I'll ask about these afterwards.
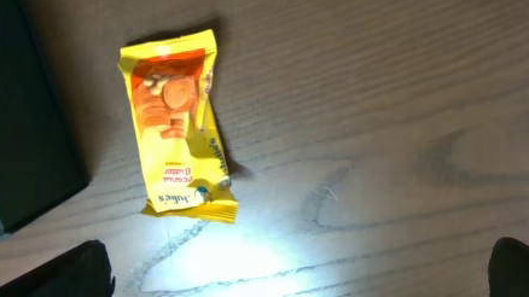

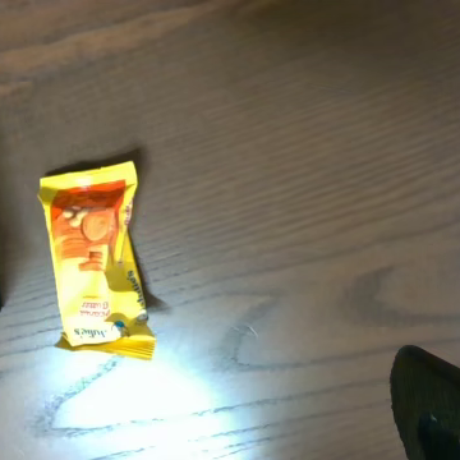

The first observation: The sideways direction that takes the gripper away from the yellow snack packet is right.
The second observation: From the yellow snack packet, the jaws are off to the right as seen in the photo.
